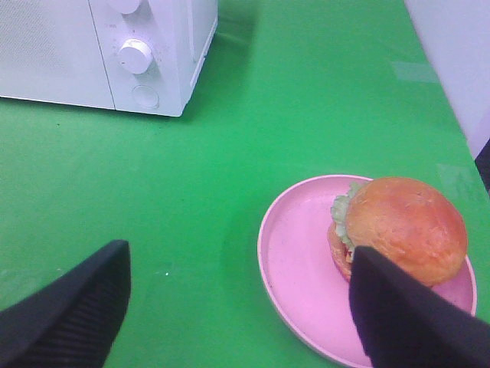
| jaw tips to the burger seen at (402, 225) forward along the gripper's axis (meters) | 0.173 |
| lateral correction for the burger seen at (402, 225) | right |
